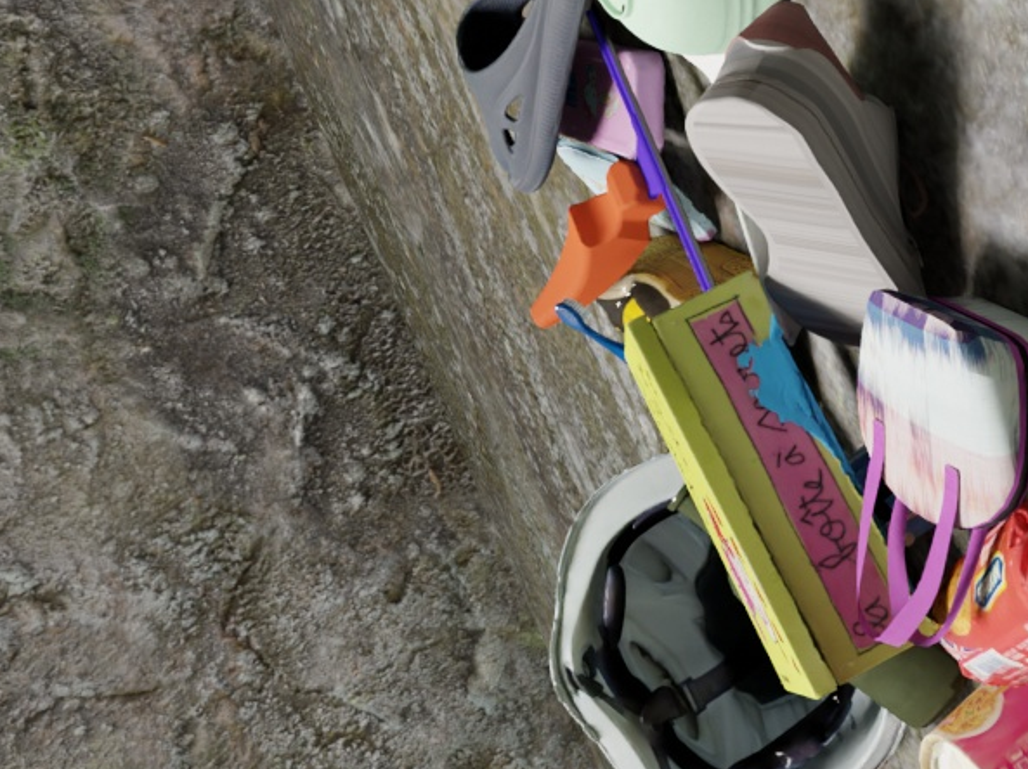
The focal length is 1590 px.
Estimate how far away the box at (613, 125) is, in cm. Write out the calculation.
Edges: (589, 39), (654, 234)
True size ≈ 15.0 cm
Apparent size = sqrt((654 - 589)^2 + (234 - 39)^2) = 206 px
Distance = focal length * true size / apparent size = 1590 * 15.0 / 206 = 115.8 cm
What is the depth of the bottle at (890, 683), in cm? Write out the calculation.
Edges: (697, 596), (972, 685)
True size ≈ 17.7 cm
Apparent size = sqrt((972 - 697)^2 + (685 - 596)^2) = 289 px
Distance = focal length * true size / apparent size = 1590 * 17.7 / 289 = 97.4 cm
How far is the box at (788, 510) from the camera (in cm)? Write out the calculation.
Edges: (688, 300), (869, 686)
True size ≈ 23.5 cm
Apparent size = sqrt((869 - 688)^2 + (686 - 300)^2) = 426 px
Distance = focal length * true size / apparent size = 1590 * 23.5 / 426 = 87.7 cm
